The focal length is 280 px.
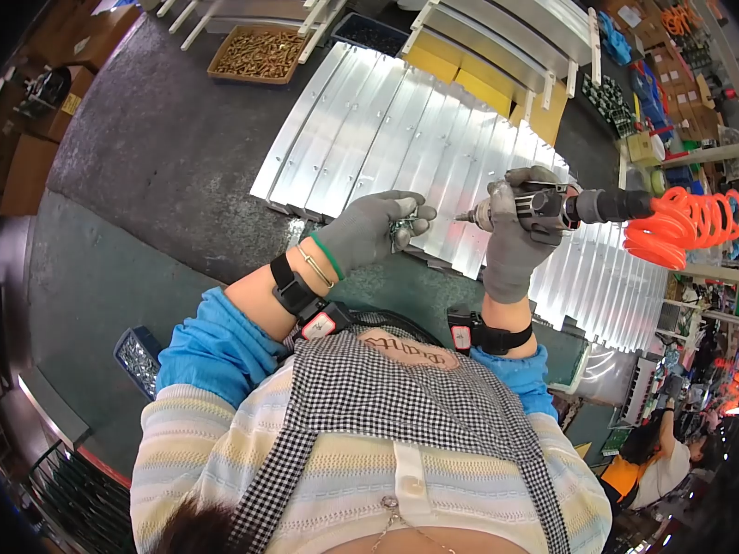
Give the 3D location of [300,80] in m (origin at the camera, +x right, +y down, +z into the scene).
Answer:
(-0.134, -0.367, 0.429)

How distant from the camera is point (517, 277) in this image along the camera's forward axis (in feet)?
0.880

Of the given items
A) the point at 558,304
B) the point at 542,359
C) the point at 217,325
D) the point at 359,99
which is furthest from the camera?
the point at 558,304

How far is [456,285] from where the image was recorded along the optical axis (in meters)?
0.530

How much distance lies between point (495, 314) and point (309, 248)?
0.220 m

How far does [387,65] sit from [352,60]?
0.057m

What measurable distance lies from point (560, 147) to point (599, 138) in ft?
0.749

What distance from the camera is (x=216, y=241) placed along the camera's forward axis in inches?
17.35

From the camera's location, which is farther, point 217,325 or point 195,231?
point 195,231

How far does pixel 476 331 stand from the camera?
33.8 centimetres

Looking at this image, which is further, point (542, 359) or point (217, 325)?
point (542, 359)

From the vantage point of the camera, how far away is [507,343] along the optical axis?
307 mm

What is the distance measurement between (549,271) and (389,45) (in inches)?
63.00

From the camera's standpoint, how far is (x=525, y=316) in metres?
0.299

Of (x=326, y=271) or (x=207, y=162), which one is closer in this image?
(x=326, y=271)

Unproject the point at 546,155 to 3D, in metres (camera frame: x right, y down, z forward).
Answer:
(0.334, -0.232, 0.425)

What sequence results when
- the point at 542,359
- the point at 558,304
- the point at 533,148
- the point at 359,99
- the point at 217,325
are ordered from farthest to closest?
the point at 558,304 > the point at 533,148 > the point at 359,99 > the point at 542,359 > the point at 217,325

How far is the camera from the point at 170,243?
1.380 feet

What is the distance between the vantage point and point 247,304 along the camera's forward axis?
285mm

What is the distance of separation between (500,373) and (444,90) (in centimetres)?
43.7

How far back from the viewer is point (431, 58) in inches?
17.87

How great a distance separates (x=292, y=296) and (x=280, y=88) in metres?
0.405

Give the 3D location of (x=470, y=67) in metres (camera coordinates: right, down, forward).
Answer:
(0.210, -0.452, 0.458)
